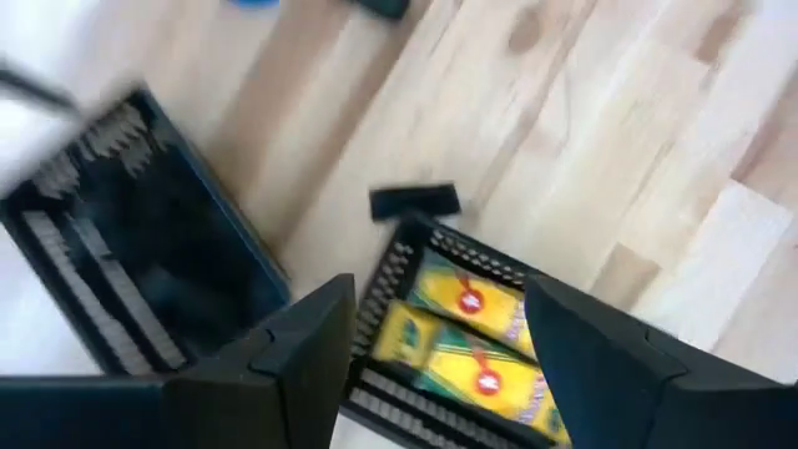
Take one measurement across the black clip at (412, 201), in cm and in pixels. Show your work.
Real span ≈ 5.4 cm
Edge pixels: (371, 205), (458, 198)
Span in pixels = sqrt((458 - 371)^2 + (205 - 198)^2) = 87 px
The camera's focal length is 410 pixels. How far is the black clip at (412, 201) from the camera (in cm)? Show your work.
Distance from the camera = focal length * real span / span in pixels = 410 * 5.4 / 87 = 25.4 cm
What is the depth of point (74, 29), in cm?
28.1
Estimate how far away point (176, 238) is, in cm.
23.9
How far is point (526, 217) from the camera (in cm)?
25.8
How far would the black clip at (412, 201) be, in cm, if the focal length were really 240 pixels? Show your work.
Distance from the camera = focal length * real span / span in pixels = 240 * 5.4 / 87 = 14.9 cm
